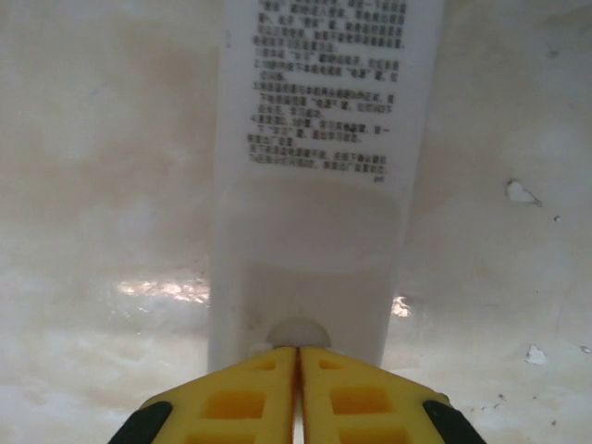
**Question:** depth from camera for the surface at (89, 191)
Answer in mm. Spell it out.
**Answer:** one hundred two millimetres

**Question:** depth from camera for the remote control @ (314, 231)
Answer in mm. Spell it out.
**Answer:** eighty-seven millimetres

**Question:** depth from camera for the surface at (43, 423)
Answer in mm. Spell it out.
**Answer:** one hundred twenty-two millimetres

